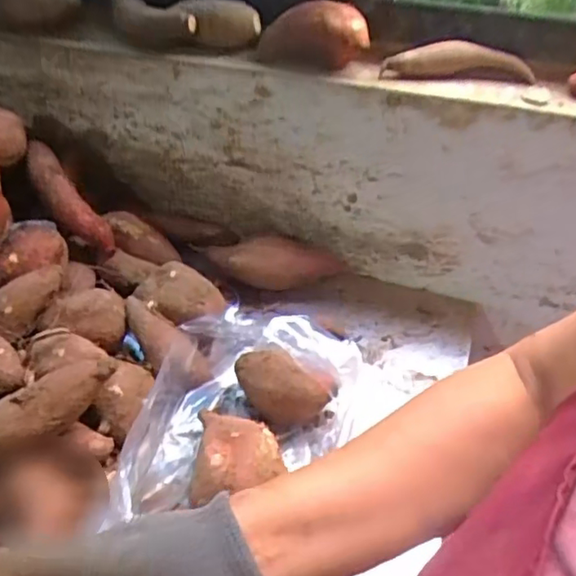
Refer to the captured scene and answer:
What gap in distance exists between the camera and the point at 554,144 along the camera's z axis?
562 millimetres

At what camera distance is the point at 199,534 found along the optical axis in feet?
0.88

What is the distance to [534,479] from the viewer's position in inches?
9.81

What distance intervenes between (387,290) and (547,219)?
0.20 metres

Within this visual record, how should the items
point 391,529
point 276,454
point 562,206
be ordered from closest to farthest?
point 391,529, point 276,454, point 562,206

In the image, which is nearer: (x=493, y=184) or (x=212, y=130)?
(x=493, y=184)

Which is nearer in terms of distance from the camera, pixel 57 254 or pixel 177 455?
pixel 177 455

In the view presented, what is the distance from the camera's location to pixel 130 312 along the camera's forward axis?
2.004 feet

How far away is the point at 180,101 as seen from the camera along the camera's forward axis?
2.132ft

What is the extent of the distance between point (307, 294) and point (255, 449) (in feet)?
0.81

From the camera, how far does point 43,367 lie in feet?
1.77

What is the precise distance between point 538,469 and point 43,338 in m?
0.45

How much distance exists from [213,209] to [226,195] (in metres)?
0.03

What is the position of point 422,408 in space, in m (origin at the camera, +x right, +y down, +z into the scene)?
(0.076, 0.068, 0.336)

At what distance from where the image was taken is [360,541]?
0.29 meters

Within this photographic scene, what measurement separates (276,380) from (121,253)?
0.27 m

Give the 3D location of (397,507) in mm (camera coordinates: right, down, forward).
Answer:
(55, 109, 296)

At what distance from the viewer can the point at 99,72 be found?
661 millimetres

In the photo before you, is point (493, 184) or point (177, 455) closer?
point (177, 455)

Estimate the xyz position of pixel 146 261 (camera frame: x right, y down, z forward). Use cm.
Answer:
(-16.6, -3.1, 69.8)

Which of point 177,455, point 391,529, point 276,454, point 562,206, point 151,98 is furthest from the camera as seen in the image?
point 151,98

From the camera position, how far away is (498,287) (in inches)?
26.97

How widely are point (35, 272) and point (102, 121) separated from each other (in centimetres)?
22.0
